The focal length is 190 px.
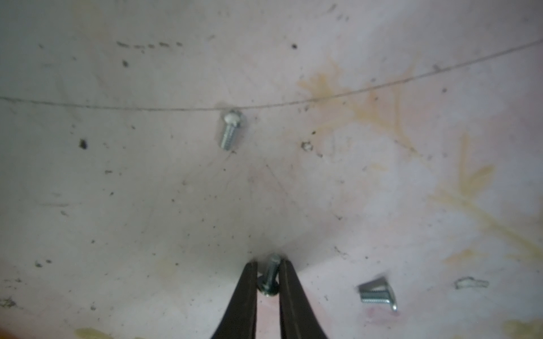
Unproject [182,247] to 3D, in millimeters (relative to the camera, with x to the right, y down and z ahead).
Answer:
(-40, 36, 90)

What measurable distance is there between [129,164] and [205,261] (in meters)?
0.053

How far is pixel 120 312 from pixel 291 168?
0.397 feet

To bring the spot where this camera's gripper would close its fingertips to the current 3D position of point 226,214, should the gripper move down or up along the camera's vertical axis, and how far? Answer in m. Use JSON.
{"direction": "up", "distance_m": 0.031}

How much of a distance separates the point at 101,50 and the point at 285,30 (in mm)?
60

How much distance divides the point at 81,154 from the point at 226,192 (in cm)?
5.7

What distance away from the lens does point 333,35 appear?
61 mm

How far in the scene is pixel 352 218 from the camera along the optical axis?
8.5cm

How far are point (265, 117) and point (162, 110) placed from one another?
37mm

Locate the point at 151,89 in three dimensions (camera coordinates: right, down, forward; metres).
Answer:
(-0.041, -0.025, 0.066)

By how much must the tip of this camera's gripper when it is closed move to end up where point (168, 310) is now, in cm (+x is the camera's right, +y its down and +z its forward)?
(-5.5, 2.4, 0.9)

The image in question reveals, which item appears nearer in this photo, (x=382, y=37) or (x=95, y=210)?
(x=382, y=37)

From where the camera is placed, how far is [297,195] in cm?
8.1

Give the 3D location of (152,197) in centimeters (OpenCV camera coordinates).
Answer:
(-4.9, 1.3, 8.1)

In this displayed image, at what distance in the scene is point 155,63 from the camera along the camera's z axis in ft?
0.209

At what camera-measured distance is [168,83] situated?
0.066 meters

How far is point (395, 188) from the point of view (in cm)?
8.0

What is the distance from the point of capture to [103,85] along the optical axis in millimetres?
66

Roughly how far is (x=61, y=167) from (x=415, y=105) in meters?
0.137

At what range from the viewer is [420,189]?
0.080m

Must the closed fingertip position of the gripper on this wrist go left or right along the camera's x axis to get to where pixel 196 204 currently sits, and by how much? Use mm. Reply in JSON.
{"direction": "left", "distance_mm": 31}

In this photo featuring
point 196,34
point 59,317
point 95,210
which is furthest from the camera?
point 59,317

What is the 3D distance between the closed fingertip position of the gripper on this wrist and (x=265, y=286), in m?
0.006

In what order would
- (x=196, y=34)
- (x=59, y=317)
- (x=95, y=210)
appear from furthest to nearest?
(x=59, y=317) → (x=95, y=210) → (x=196, y=34)

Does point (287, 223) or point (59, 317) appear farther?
point (59, 317)

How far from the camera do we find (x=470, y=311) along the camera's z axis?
106mm

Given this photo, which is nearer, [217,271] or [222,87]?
[222,87]
